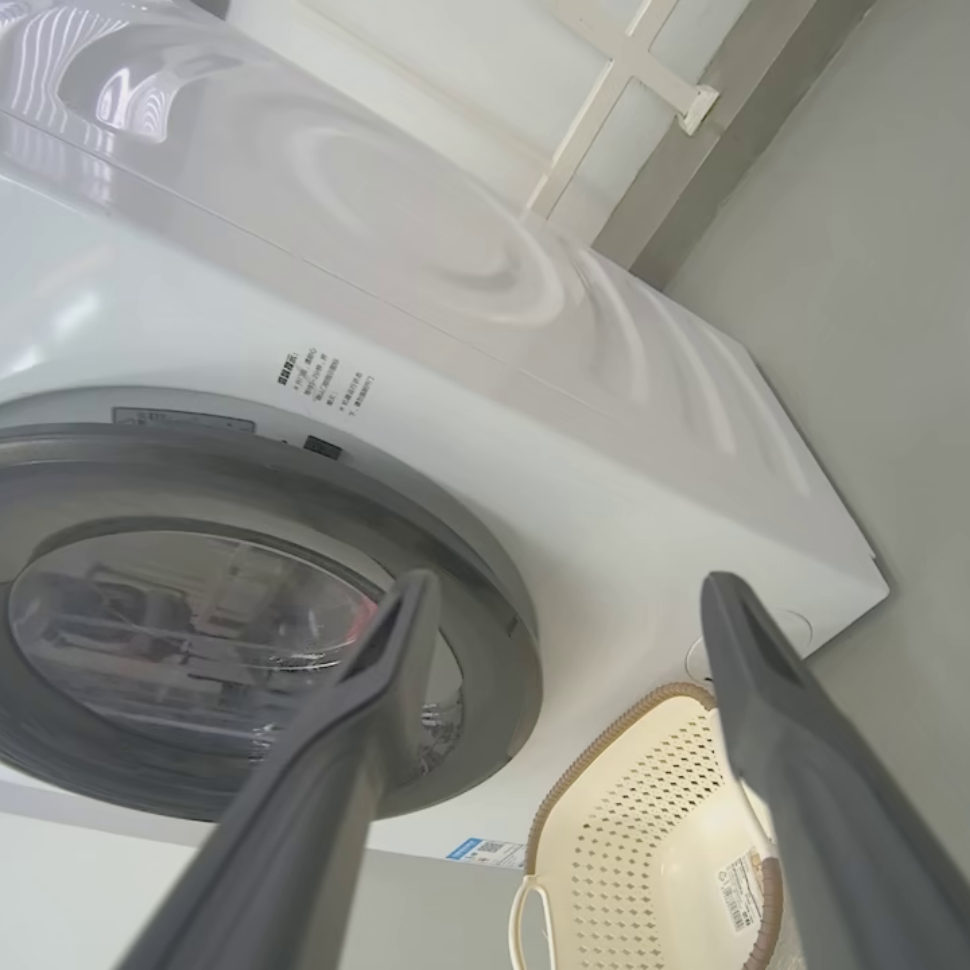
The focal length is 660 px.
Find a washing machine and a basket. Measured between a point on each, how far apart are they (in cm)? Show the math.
Washing machine: at (151, 372), depth ≈ 36.4 cm
Basket: at (654, 873), depth ≈ 69.9 cm
Difference in the image plane ≈ 55.9 cm
Depth difference = 69.9 − 36.4 = 33.5 cm
Straight-line distance = √(difference in the image plane² + depth difference²) = √(55.9² + 33.5²) = 65.2 cm
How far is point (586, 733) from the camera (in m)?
0.657
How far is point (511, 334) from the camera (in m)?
0.471
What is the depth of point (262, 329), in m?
0.352
